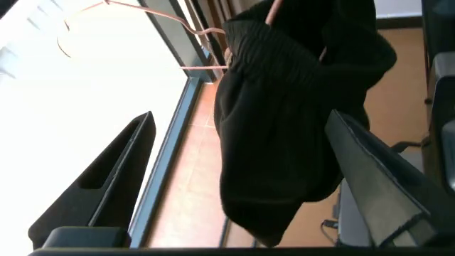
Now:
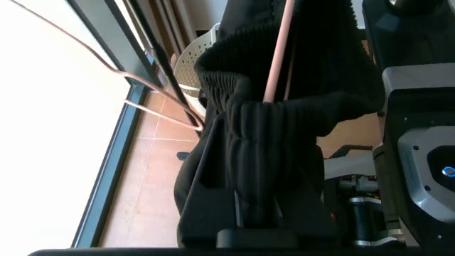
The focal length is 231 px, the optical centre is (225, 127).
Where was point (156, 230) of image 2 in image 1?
[204, 208]
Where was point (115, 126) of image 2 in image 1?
[173, 114]
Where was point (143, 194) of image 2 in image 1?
[195, 175]
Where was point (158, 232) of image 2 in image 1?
[206, 210]
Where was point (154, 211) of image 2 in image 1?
[203, 191]
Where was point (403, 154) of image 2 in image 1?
[446, 140]
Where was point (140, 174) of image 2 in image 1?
[192, 157]
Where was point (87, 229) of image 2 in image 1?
[147, 200]
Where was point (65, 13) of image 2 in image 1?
[138, 14]
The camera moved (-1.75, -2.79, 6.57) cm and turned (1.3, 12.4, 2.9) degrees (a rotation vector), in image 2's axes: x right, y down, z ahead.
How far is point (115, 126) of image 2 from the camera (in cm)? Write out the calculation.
Same point in image 1: (173, 114)
Lens distortion: small
Corrected for the turn = (173, 114) rotated by (-1.3, -12.4, -2.9) degrees = (116, 123)
Disparity in y = 123 − 126 = -3 px, too small to triangulate
Depth ≈ 147.4 cm
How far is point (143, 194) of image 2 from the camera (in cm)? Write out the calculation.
Same point in image 1: (195, 175)
Lens distortion: small
Corrected for the turn = (195, 175) rotated by (-1.3, -12.4, -2.9) degrees = (144, 186)
Disparity in y = 186 − 194 = -8 px, too small to triangulate
Depth ≈ 125.7 cm
